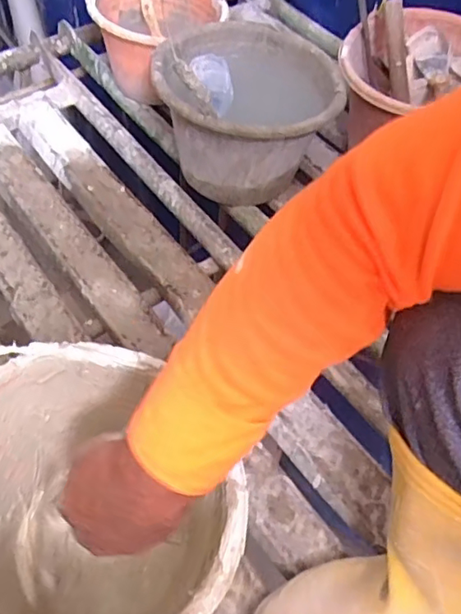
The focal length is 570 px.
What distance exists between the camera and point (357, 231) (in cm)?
29.3

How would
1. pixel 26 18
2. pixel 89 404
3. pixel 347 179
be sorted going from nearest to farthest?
pixel 347 179
pixel 89 404
pixel 26 18

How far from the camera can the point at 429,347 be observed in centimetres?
30.8

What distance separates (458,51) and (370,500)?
2.500 ft

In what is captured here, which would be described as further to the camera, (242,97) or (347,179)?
(242,97)

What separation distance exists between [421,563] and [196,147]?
644 mm

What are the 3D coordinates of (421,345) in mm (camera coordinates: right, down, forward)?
(104, 21, 313)

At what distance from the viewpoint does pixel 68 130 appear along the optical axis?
102.0cm

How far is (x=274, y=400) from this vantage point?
1.150 feet

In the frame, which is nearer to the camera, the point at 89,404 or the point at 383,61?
the point at 89,404

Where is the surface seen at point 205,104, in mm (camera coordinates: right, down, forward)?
(-35, -275, 769)

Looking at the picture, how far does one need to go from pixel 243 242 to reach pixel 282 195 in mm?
106

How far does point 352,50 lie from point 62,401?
0.71m

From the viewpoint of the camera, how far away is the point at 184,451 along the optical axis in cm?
35.8

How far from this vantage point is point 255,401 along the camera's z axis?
349mm

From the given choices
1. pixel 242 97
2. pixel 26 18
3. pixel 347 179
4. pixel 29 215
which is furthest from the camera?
pixel 26 18

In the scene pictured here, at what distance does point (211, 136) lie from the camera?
2.677 ft

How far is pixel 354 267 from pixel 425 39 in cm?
82.5

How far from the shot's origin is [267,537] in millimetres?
656

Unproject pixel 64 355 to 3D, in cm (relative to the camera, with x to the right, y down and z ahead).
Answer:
(-16.1, 4.7, 55.1)

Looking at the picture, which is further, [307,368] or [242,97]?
[242,97]

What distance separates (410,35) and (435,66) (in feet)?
0.23

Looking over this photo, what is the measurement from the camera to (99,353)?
0.55m
